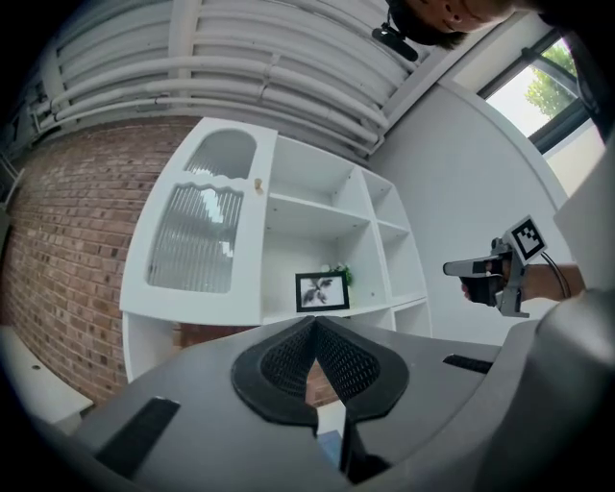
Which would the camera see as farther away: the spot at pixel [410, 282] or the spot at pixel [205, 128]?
I'd go with the spot at pixel [410, 282].
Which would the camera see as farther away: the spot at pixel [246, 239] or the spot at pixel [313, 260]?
I'd go with the spot at pixel [313, 260].
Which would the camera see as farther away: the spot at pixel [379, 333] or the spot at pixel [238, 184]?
I'd go with the spot at pixel [238, 184].
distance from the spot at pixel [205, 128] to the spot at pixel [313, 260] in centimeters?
approx 67.5 cm
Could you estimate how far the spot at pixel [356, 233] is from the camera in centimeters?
It's roughly 60.8 cm from the lens.
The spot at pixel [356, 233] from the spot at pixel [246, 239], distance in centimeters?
Best guess: 45.8 cm.
